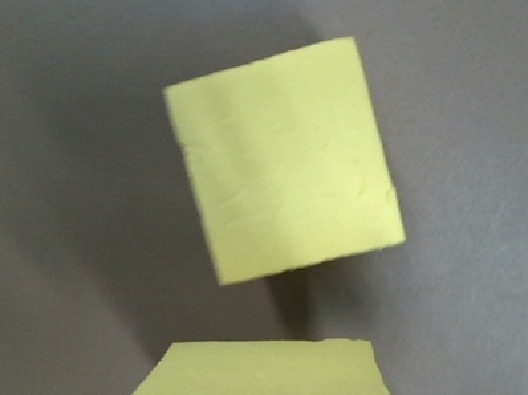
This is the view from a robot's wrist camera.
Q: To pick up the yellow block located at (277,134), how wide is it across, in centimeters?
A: 5.7 cm
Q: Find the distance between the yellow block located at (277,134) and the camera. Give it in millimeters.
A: 150 mm
